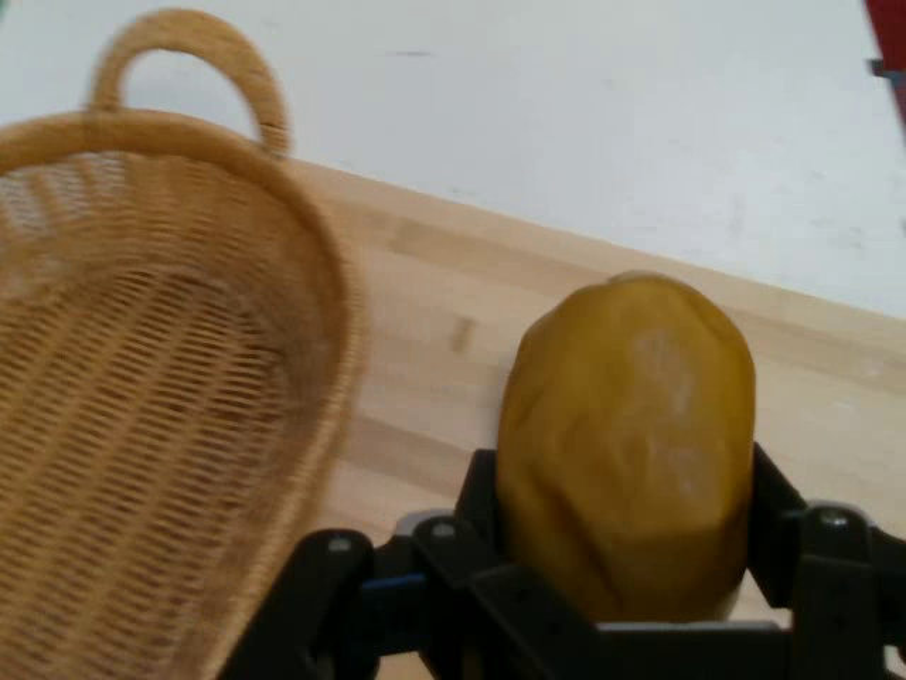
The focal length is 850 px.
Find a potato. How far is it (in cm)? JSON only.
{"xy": [630, 446], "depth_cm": 14.7}
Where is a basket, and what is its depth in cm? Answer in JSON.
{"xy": [157, 427], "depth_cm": 40.8}
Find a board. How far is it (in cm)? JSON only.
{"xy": [426, 326], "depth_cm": 45.4}
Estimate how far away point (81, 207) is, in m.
0.445
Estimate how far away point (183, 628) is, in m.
0.359
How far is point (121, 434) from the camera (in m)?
0.406
